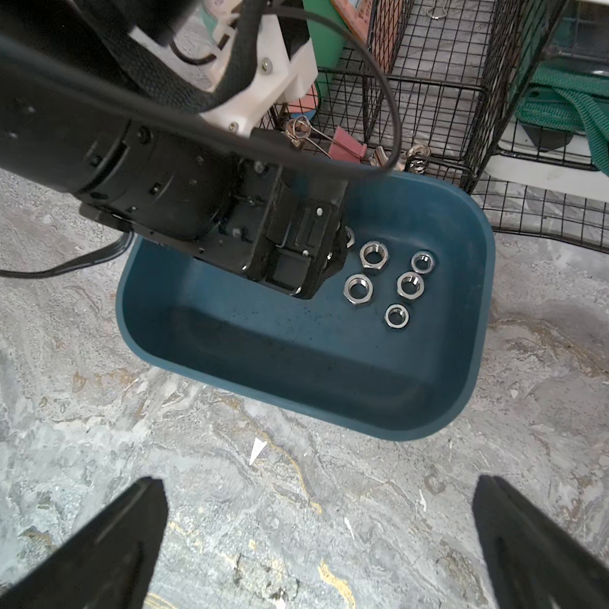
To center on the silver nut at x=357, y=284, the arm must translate right.
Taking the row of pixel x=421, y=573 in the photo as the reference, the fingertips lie above it.
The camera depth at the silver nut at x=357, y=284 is 0.290 m.
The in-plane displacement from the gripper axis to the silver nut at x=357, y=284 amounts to 0.026 m to the right and 0.030 m down.
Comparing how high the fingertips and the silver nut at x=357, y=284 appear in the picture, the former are lower.
